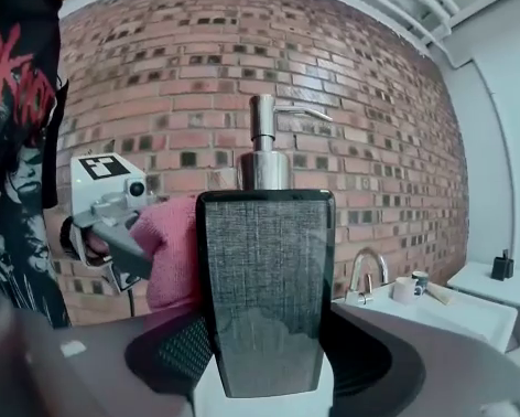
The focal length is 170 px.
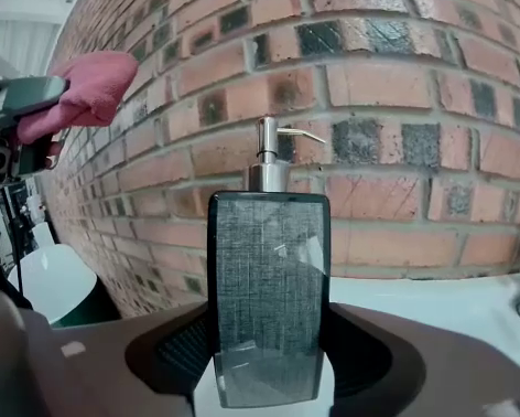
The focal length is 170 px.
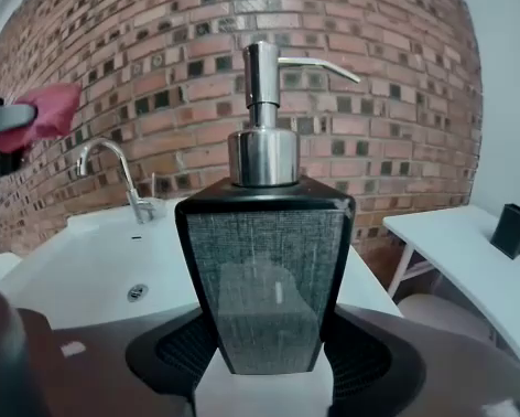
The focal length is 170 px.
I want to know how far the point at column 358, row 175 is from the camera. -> 0.454 meters
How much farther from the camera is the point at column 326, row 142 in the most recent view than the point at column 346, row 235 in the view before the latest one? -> 0.239 meters
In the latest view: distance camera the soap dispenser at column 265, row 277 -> 0.056 meters
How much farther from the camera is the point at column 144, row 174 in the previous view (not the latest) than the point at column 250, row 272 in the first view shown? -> 0.228 meters
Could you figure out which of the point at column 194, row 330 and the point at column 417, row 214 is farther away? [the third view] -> The point at column 417, row 214
